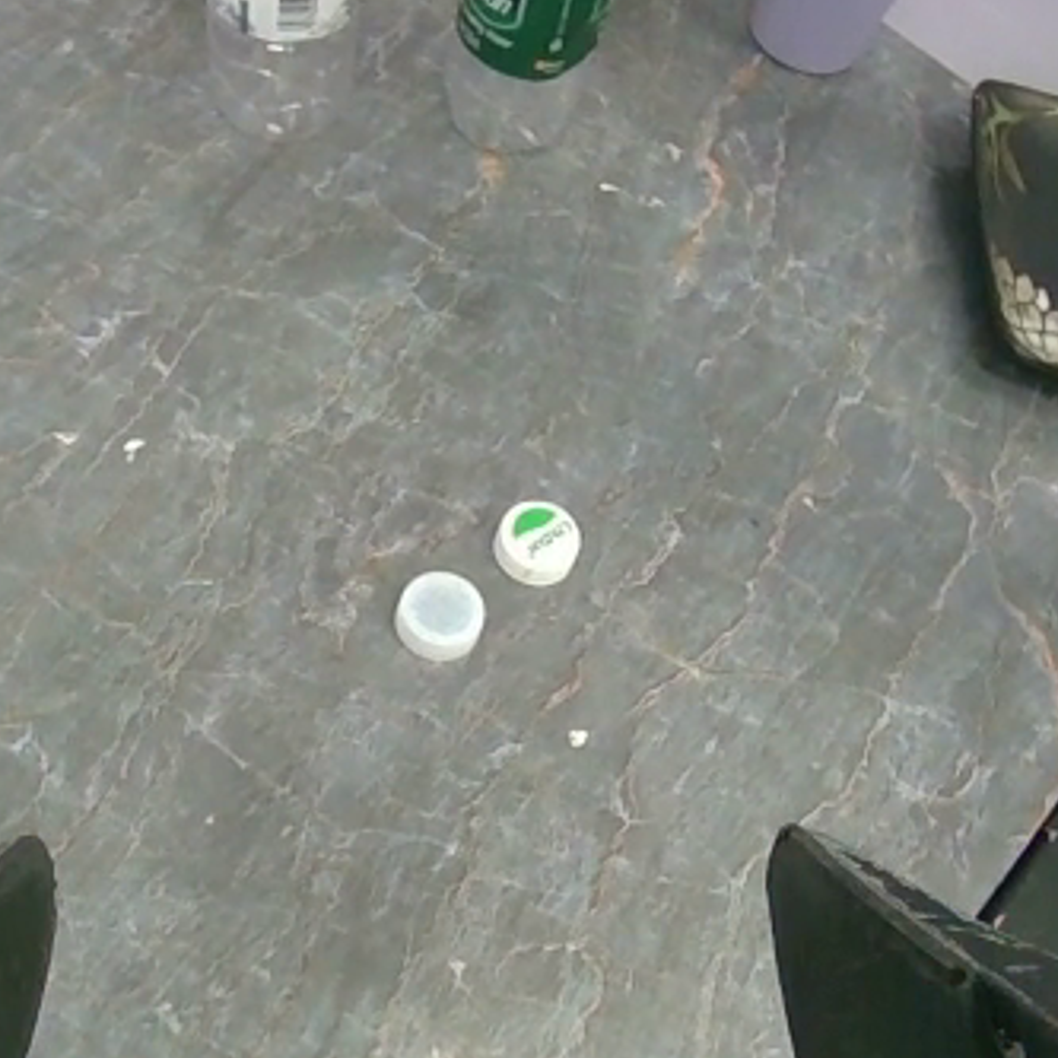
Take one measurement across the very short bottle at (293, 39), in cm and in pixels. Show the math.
True span ≈ 6.2 cm
Opposite edges: (211, 39), (357, 39)
Span in pixels = 357 - 211 = 146 px
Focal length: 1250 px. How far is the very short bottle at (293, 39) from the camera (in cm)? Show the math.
Depth = focal length * true span / span in pixels = 1250 * 6.2 / 146 = 53.1 cm
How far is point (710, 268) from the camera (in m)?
0.574
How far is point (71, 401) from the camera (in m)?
0.484
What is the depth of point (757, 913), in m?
0.440
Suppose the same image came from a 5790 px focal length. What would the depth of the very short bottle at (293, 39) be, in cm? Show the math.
Depth = focal length * true span / span in pixels = 5790 * 6.2 / 146 = 245.9 cm
